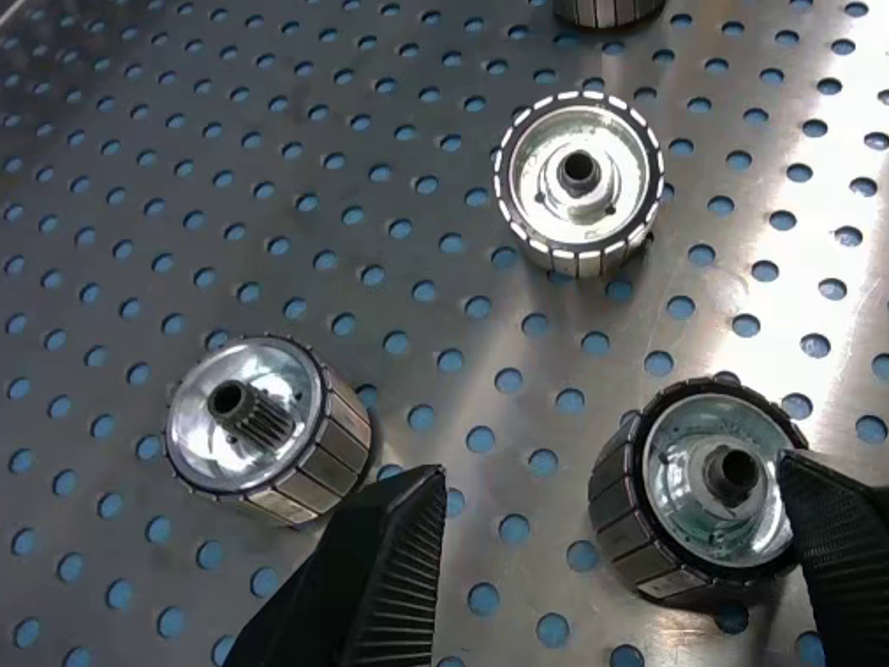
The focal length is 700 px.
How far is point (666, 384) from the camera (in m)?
0.161
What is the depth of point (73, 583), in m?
0.164
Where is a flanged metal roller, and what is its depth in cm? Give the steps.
Pixel: (270, 433)
Edge pixels: (173, 392), (366, 460)
Span in the image = √((366 - 173)² + (460 - 392)²) = 205 px
Actual span ≈ 4.4 cm
Distance = focal length × actual span / span in the image = 700 × 4.4 / 205 = 15.0 cm
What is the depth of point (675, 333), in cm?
16.6
